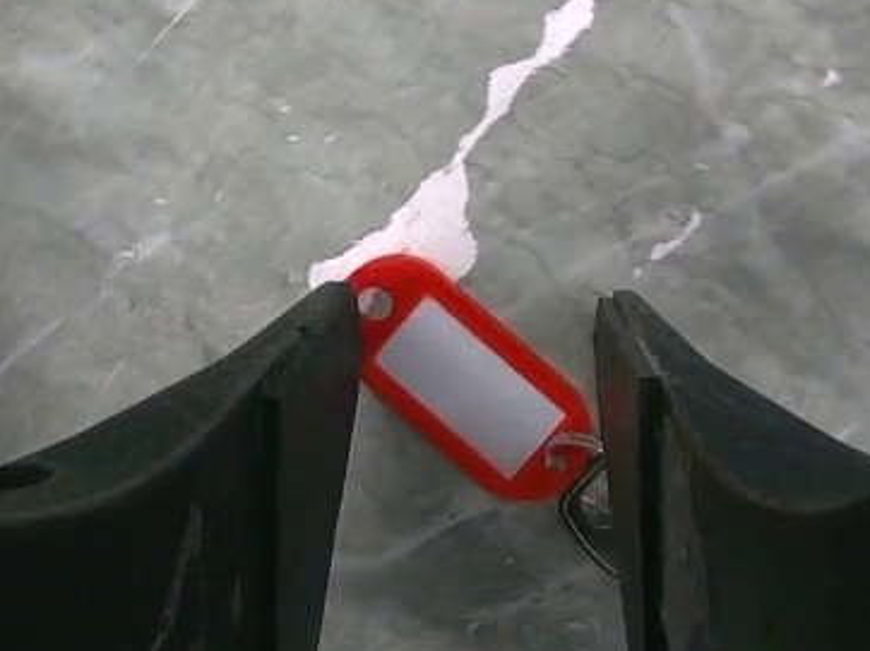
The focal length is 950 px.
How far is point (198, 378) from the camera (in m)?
0.105
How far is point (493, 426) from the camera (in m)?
0.154
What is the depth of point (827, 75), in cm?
15.1
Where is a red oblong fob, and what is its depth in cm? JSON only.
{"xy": [445, 363], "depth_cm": 15.4}
